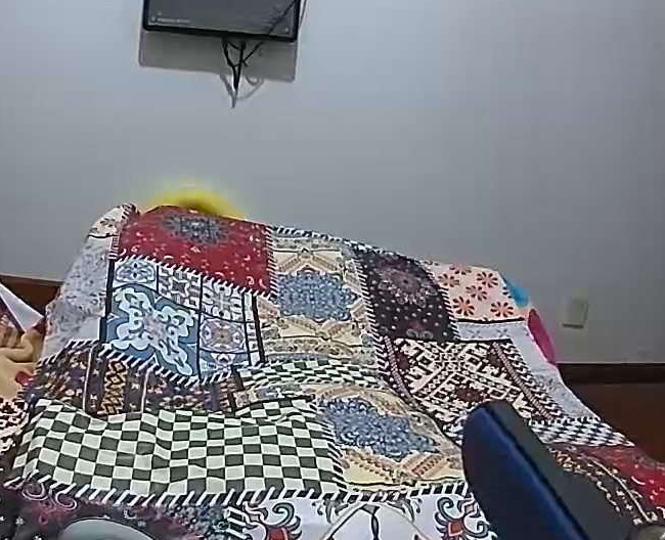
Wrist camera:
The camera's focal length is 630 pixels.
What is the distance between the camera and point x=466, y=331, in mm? 967
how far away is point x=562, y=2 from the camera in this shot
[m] 1.663
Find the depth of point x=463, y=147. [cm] 175.7
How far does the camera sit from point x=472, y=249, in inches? 73.5
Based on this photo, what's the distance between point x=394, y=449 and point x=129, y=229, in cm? 58.0
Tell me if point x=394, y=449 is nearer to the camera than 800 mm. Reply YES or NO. YES
